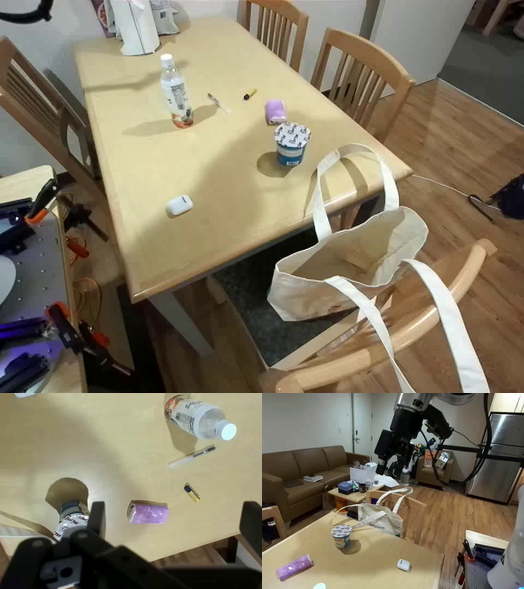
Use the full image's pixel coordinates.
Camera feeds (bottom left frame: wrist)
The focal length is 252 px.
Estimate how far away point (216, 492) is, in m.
0.777
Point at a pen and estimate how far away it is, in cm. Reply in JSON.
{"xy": [192, 456], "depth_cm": 68.3}
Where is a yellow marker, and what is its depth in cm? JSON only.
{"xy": [192, 493], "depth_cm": 73.7}
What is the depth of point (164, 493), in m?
0.718
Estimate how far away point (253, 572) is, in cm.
9.6
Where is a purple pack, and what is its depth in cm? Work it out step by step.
Location: (149, 514)
Edge pixels: (127, 512), (168, 512)
Span in the image = 168 - 127 = 41 px
Physical span ≈ 12.1 cm
Depth = focal length · physical span / span in the image = 252 · 12.1 / 41 = 74.4 cm
